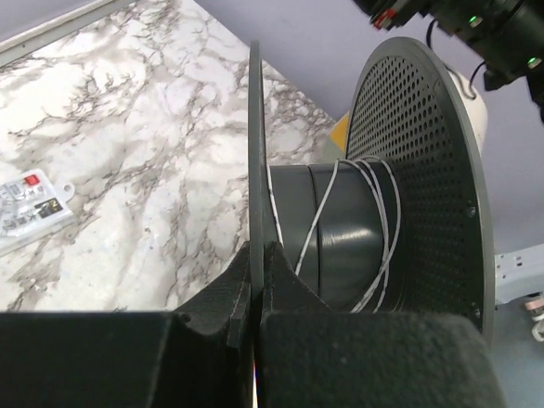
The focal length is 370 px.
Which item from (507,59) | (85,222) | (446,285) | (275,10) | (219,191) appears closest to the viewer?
(446,285)

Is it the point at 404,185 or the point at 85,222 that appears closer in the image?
the point at 404,185

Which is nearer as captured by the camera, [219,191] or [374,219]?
[374,219]

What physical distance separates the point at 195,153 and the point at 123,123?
0.370ft

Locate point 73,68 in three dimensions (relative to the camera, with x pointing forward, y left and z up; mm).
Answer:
(545, 296, 203)

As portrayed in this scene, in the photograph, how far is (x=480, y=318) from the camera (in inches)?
4.41

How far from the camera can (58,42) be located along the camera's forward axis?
1.809ft

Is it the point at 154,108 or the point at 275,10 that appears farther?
the point at 275,10

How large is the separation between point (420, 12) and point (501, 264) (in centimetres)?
40.2

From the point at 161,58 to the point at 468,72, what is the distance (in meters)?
0.552

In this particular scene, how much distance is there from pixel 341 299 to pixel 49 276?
1.257 ft

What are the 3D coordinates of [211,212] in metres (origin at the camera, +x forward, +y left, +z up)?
(0.550, 0.091, -0.013)

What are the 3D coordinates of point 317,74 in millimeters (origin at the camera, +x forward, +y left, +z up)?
(783, -98, 280)

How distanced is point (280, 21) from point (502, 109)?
46.4 centimetres

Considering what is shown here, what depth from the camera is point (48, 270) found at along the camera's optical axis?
0.417 m

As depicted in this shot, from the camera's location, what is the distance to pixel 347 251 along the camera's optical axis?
155mm

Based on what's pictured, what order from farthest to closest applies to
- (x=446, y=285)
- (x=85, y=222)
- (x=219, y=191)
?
(x=219, y=191), (x=85, y=222), (x=446, y=285)

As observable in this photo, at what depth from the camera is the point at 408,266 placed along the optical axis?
0.514 ft

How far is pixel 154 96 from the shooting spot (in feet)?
1.944

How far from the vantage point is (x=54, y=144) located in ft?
1.582

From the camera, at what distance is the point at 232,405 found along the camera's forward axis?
66 millimetres

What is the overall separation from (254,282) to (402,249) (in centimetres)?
8.5

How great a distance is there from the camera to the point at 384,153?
0.594 ft
